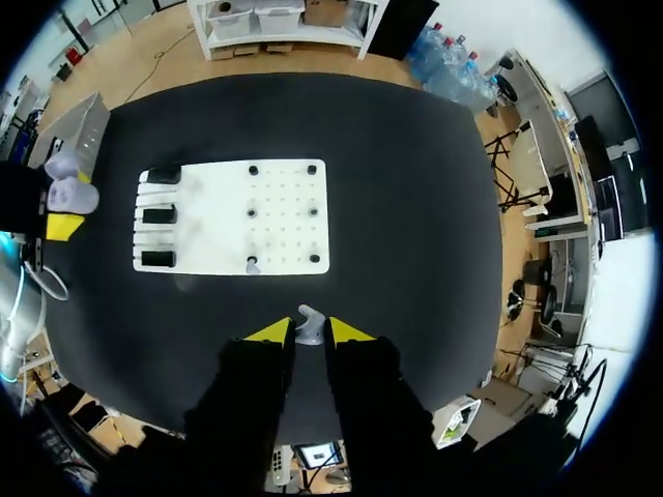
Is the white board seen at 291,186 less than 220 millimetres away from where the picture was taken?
No.

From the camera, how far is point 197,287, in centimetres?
About 26.6 centimetres.

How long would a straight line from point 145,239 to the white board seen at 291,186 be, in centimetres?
About 23.4 centimetres.

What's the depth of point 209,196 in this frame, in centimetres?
About 27.1 centimetres.

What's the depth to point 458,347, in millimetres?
About 316 millimetres.

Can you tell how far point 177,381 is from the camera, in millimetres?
About 246 millimetres.

